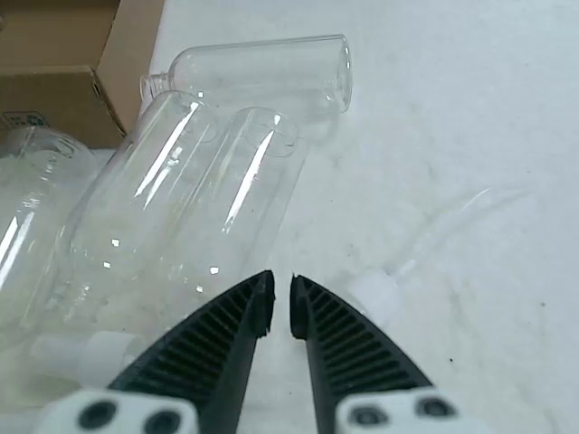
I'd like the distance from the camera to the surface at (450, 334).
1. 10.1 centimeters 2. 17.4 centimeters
2
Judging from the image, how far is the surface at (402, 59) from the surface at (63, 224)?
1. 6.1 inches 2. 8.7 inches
2
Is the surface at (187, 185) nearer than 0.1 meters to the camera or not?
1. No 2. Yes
1
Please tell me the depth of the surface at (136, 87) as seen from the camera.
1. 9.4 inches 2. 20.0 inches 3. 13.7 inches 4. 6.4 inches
1
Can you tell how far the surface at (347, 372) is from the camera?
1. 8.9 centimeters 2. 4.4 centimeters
1
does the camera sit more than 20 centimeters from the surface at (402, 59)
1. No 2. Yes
2
